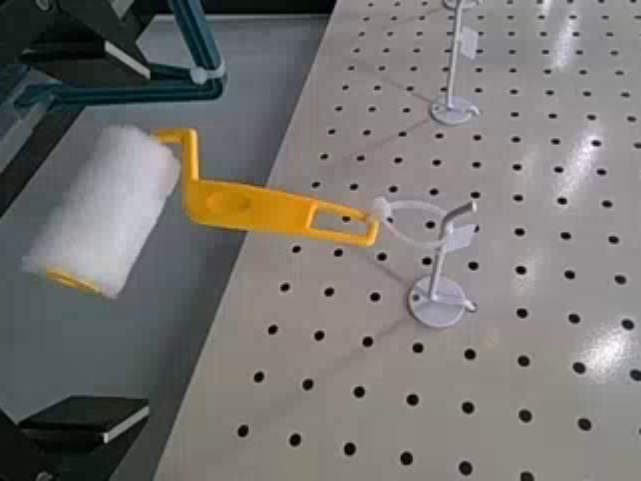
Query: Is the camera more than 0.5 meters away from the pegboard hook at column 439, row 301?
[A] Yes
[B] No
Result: [B] No
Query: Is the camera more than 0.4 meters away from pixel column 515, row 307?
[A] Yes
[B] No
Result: [B] No
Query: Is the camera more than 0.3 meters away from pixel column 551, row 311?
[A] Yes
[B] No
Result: [B] No
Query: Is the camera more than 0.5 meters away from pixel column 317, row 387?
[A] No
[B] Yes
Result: [A] No
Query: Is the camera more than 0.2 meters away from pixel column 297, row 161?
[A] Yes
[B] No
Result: [A] Yes
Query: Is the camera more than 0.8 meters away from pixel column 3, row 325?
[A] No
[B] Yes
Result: [A] No
